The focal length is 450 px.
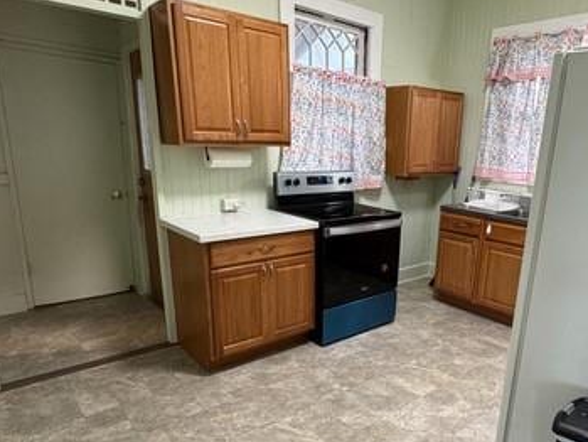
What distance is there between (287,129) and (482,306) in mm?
2178

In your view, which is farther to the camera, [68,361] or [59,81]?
[59,81]

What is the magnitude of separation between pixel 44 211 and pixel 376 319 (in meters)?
2.79

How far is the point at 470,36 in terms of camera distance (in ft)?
13.8

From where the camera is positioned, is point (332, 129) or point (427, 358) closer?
point (427, 358)

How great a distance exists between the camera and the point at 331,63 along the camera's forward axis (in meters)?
3.92

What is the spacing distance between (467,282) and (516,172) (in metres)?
1.10

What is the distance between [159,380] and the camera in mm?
2786

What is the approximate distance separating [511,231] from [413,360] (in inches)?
53.0

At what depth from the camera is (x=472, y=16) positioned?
13.7 feet

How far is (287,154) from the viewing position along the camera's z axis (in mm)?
3578

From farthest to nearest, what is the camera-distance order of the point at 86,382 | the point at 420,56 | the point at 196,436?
the point at 420,56
the point at 86,382
the point at 196,436

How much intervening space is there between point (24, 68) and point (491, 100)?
3.75 meters

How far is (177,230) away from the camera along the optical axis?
293 centimetres

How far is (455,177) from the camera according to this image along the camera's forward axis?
4.45 meters

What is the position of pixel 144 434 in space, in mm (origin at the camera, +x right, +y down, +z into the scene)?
(-714, 1063, 2265)

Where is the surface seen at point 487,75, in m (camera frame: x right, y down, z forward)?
(1.80, -1.32, 4.00)

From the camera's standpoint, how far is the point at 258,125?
3096 millimetres

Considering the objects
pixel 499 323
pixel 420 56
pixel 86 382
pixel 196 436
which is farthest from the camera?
pixel 420 56

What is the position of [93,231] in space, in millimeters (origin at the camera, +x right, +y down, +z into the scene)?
(-1658, 132, 4227)

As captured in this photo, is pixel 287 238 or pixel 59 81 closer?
pixel 287 238

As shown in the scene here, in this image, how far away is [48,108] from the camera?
3953 millimetres

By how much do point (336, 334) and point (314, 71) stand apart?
6.62ft
